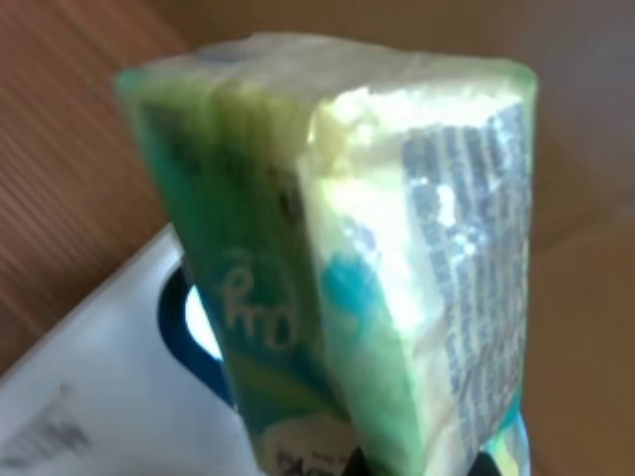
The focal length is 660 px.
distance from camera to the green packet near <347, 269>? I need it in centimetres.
6.5
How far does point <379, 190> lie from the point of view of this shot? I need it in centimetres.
6.5
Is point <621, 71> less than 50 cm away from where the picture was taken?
Yes
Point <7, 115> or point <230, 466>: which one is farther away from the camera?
point <7, 115>
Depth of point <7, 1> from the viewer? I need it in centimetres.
25.2
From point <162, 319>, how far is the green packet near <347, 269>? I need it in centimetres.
10.2
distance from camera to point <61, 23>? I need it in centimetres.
25.9
